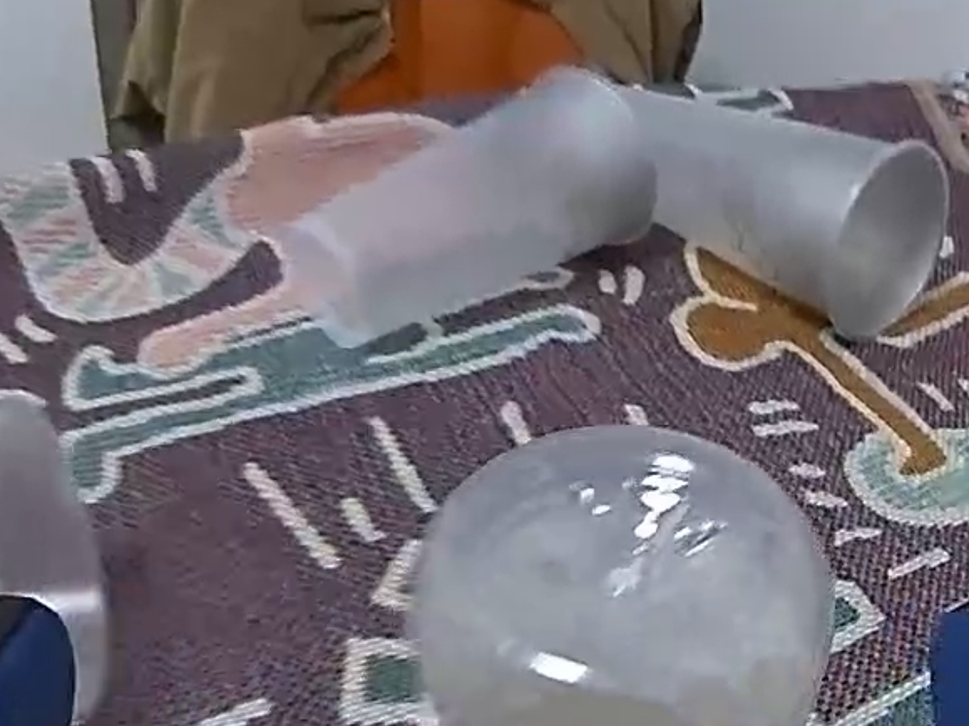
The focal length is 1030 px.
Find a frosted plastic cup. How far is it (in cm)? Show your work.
Position in the image: (548, 178)
Edges: (439, 139), (502, 291)
Apparent size = sqrt((502 - 439)^2 + (291 - 139)^2) = 165 px
Actual size: about 7.1 cm
Distance = focal length * actual size / apparent size = 1030 * 7.1 / 165 = 44.3 cm
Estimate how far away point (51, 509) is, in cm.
26.3
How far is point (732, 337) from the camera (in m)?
0.43
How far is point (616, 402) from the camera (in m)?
0.39
